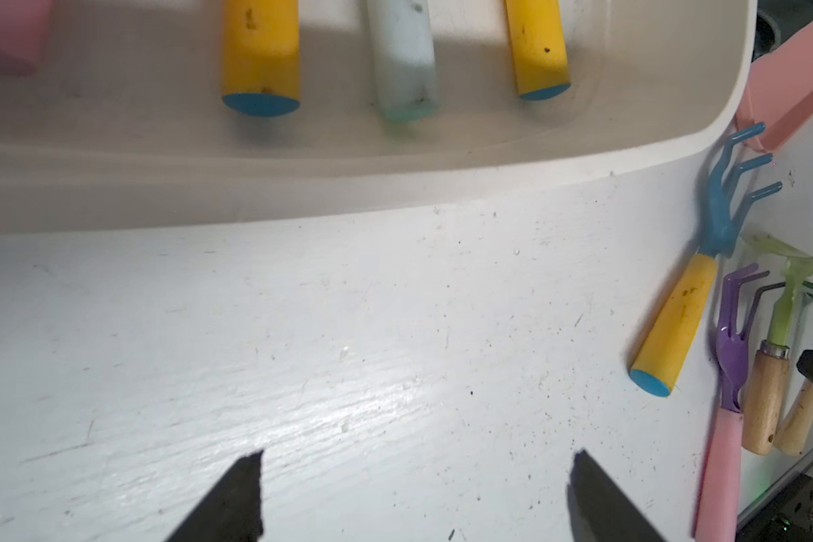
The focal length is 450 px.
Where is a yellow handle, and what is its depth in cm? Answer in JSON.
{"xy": [665, 348], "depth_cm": 28.9}
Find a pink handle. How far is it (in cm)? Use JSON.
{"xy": [719, 496], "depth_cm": 34.6}
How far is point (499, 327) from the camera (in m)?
0.236
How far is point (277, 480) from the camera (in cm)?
17.7
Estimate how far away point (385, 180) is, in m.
0.105
